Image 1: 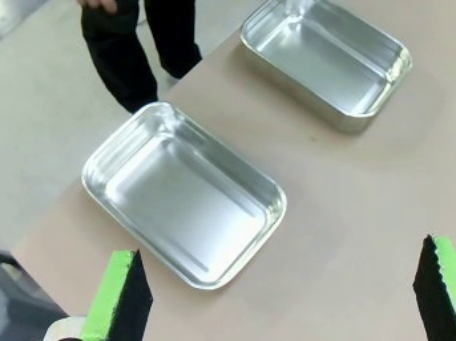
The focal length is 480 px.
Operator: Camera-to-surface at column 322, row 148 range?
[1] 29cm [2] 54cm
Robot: 2
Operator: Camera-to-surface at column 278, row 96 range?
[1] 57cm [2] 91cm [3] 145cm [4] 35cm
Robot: 1
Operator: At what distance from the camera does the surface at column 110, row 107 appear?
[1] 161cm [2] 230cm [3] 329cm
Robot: 1
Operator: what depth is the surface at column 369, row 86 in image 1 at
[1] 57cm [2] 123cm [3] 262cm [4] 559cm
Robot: 1
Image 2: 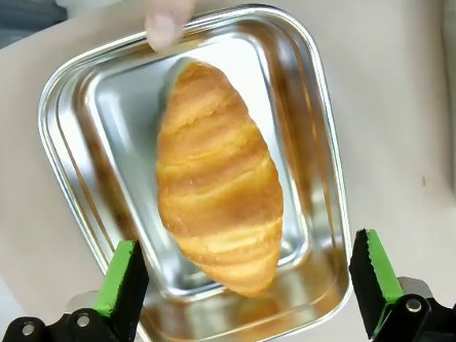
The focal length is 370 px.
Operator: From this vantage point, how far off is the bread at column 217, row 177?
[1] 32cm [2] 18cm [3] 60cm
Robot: 2
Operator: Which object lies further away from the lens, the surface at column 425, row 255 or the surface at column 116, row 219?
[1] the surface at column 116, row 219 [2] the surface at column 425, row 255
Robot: 2
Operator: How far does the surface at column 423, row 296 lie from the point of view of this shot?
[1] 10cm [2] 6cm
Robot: 1
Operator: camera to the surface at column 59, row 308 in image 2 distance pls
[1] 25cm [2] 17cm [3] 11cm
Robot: 1
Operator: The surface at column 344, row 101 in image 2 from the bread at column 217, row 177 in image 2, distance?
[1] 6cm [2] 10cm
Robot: 2
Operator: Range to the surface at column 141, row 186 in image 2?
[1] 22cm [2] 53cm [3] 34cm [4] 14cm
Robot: 1
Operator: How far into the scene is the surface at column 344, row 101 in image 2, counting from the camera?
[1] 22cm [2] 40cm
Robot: 1
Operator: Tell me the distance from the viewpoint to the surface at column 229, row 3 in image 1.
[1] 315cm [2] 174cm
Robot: 2
